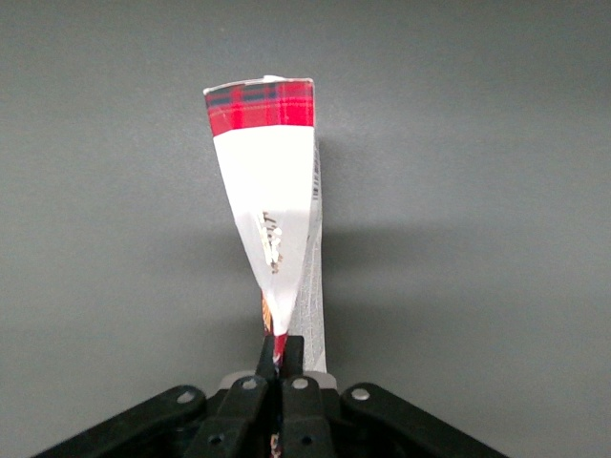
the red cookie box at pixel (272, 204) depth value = 13.0 centimetres
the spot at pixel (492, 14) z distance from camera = 24.3 centimetres
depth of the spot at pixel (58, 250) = 26.6 centimetres
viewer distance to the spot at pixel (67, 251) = 26.5 centimetres
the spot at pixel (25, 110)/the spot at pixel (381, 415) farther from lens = the spot at pixel (25, 110)
